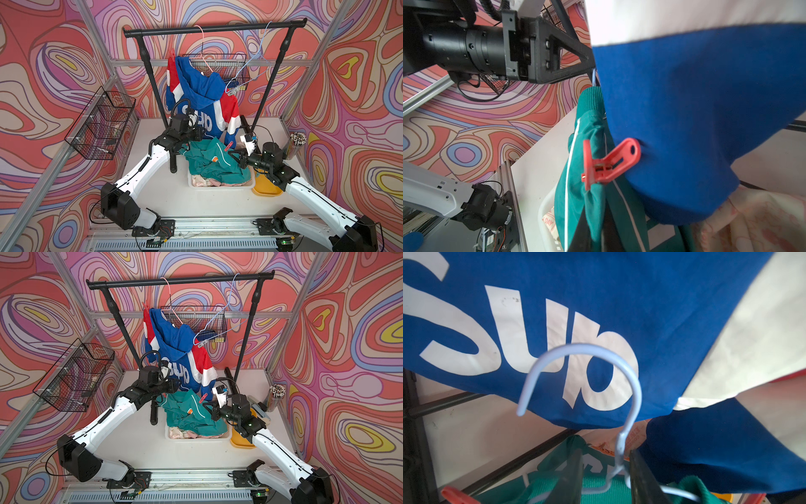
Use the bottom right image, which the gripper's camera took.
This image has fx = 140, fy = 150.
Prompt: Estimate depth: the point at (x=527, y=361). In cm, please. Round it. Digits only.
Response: 16

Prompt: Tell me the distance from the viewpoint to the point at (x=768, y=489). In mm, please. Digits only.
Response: 123

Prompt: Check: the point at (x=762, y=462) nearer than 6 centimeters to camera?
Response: No.

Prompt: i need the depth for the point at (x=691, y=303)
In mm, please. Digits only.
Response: 78

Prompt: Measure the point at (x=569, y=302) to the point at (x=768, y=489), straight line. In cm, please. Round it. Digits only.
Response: 22

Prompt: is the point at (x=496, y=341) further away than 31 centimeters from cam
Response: No.

